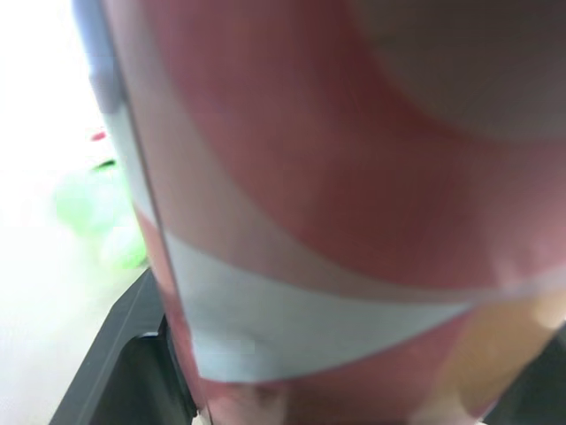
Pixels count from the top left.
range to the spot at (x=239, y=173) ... 4.7 centimeters.
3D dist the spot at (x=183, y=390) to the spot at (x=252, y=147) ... 5.5 centimeters.
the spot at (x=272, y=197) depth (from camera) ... 4.7 centimeters.
